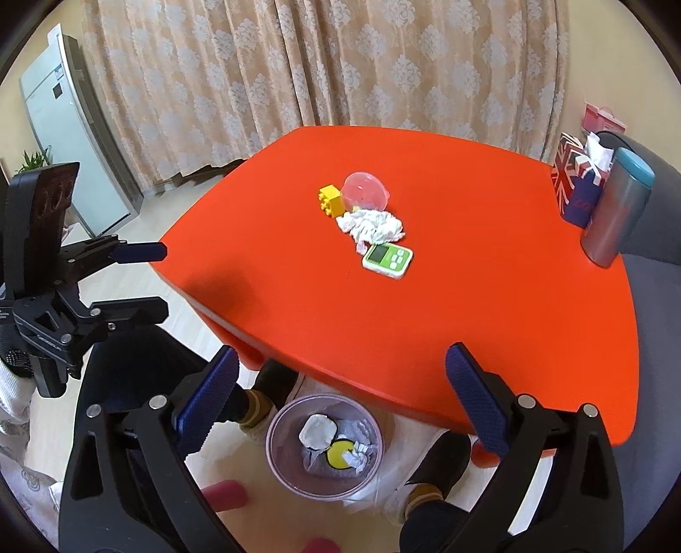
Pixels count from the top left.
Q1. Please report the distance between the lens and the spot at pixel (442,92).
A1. The spot at pixel (442,92) sits about 0.901 metres away.

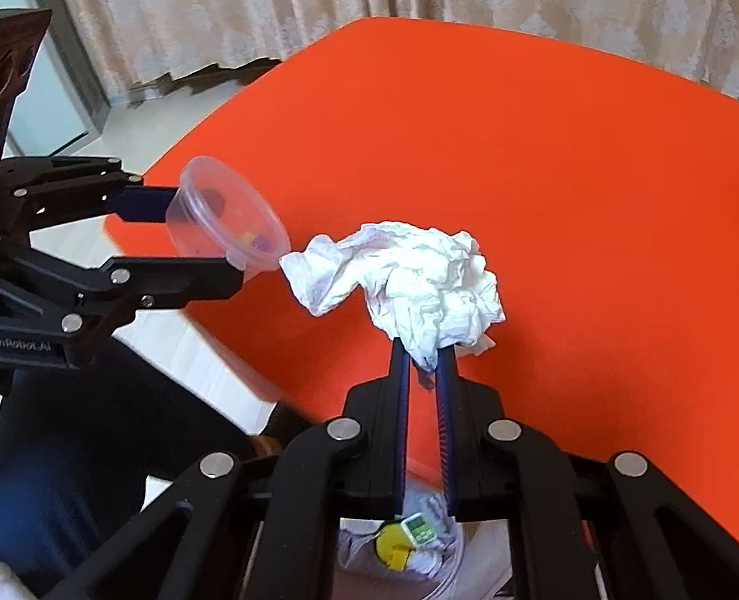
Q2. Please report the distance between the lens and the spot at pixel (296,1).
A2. The spot at pixel (296,1) sits about 1.001 metres away.

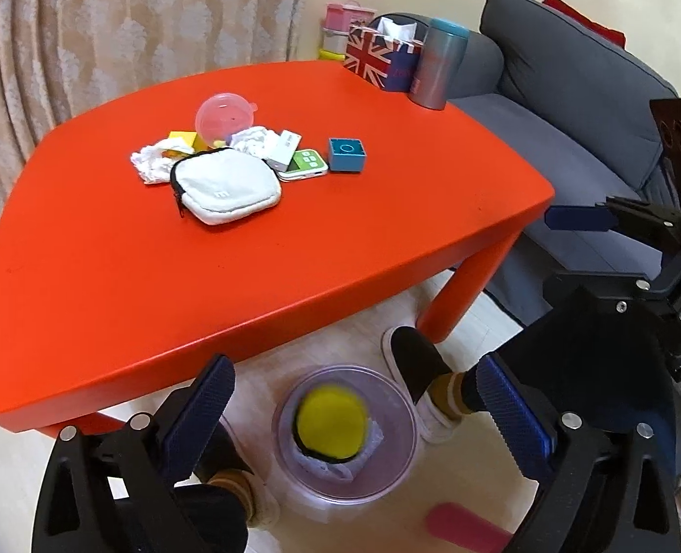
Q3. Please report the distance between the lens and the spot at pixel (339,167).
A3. The spot at pixel (339,167) sits about 0.265 metres away.

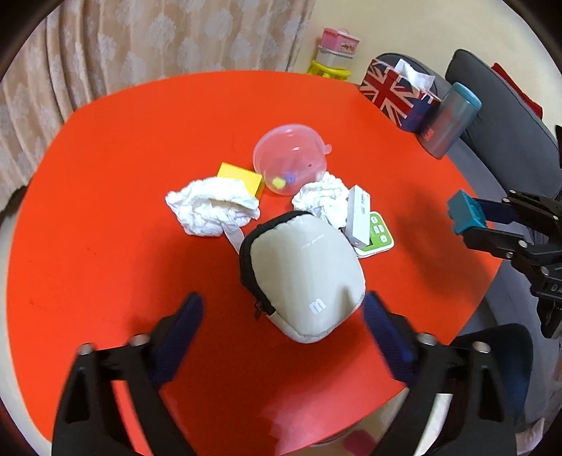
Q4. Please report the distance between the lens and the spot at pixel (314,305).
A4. The spot at pixel (314,305) sits about 0.117 metres away.

